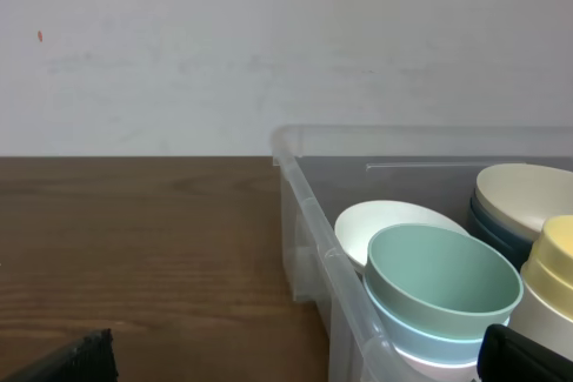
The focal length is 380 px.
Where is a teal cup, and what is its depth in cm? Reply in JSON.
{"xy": [442, 281], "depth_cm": 22.9}
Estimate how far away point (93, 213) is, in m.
0.448
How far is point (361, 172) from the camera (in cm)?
38.2
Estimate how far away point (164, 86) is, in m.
0.547
